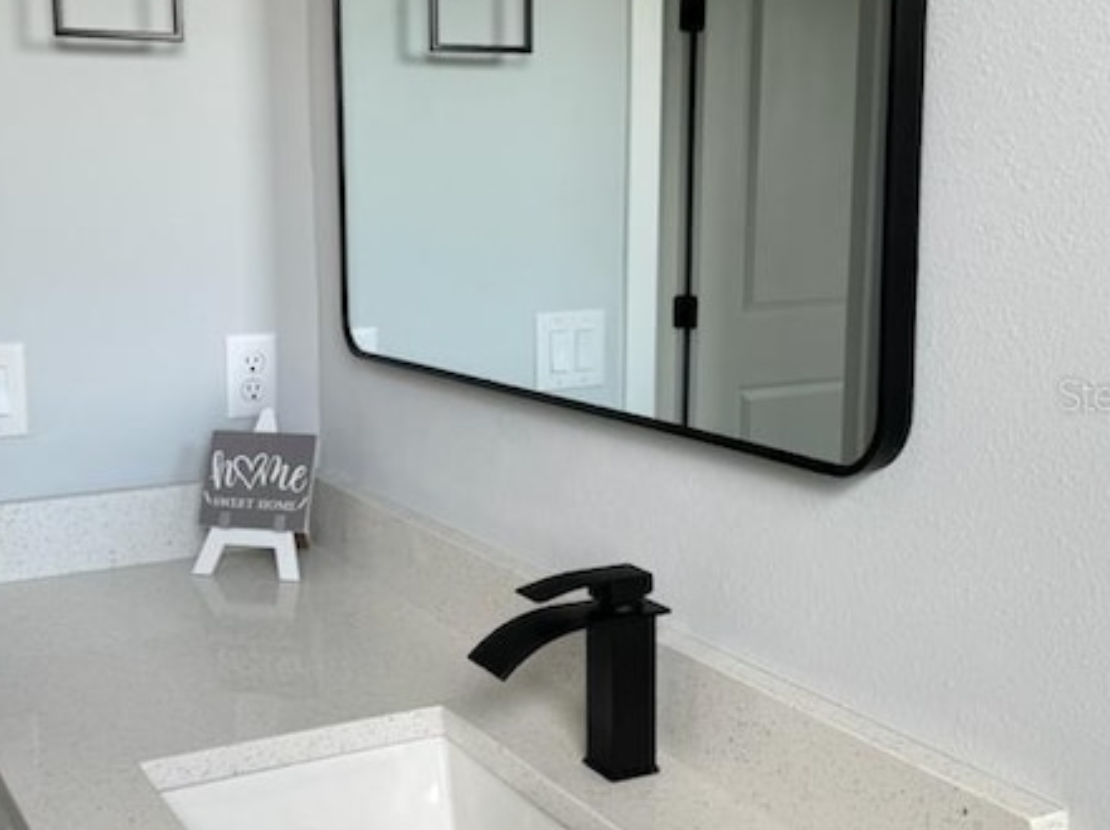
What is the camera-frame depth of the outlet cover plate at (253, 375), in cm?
209.4
